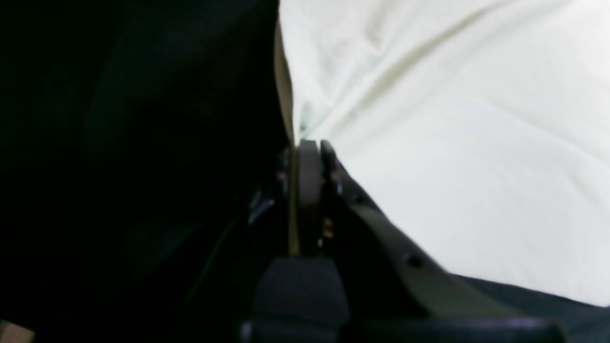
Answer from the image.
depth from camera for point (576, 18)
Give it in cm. 20.0 centimeters.
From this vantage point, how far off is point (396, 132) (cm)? 16.7 centimeters.
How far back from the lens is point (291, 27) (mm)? 159 millimeters.
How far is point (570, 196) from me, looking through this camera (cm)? 19.6 centimeters.
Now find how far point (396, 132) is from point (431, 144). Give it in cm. 2.6 centimeters.
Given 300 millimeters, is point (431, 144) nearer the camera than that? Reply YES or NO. YES.
